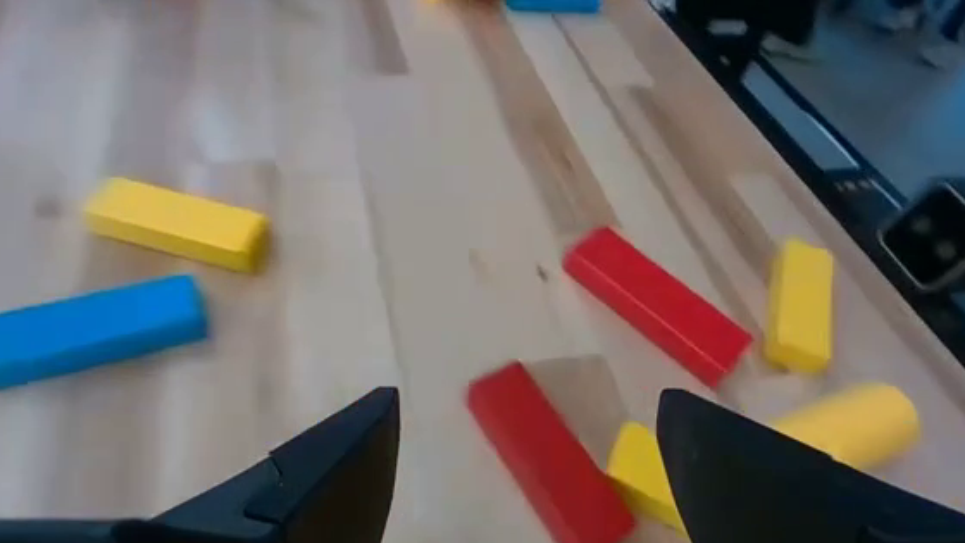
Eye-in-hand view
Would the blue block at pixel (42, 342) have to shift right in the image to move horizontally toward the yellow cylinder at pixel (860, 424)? yes
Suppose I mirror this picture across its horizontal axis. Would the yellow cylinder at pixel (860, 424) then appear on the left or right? right
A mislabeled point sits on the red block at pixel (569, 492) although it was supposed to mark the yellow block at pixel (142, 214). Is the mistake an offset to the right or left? right
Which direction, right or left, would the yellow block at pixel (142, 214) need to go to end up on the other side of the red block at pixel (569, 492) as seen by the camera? right
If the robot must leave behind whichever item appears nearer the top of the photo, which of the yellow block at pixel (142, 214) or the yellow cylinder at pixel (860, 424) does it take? the yellow cylinder
